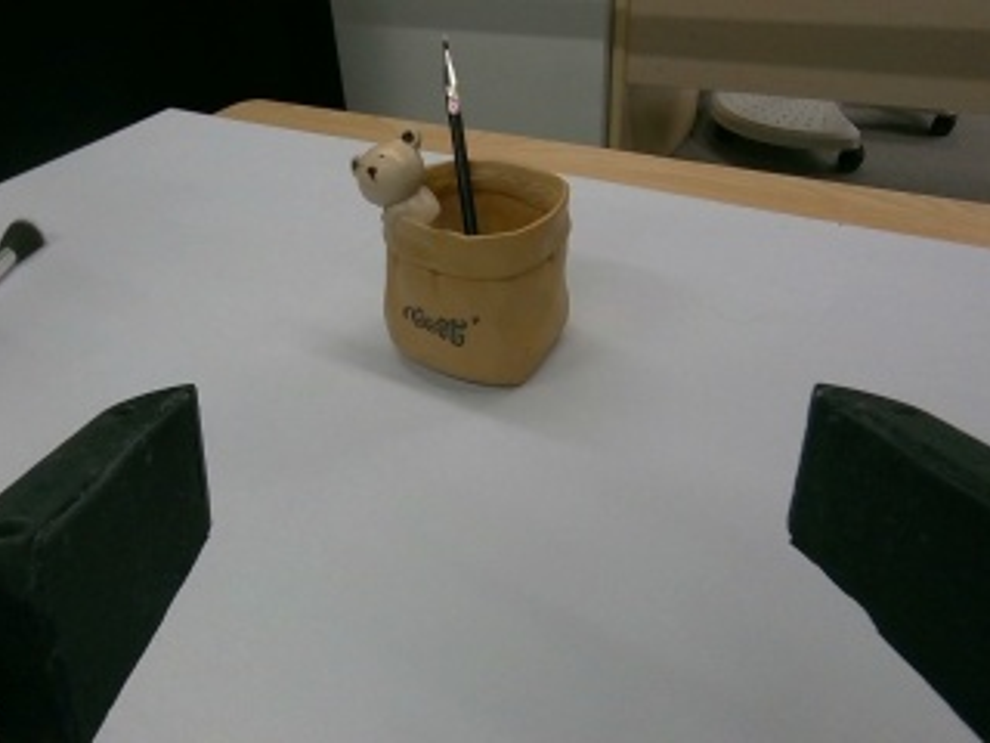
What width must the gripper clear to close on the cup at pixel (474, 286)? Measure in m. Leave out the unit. 0.074
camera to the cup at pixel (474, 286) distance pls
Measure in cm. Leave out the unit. 26.5
